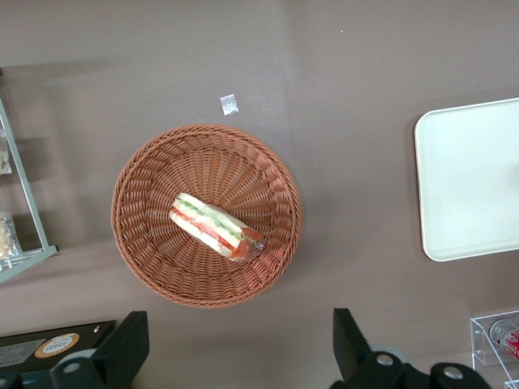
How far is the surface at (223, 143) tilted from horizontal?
63 degrees
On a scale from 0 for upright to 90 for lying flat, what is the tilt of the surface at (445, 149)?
89 degrees
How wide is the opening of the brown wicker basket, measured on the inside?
27.4 centimeters
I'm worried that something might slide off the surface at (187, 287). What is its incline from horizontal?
62 degrees
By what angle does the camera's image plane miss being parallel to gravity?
82 degrees
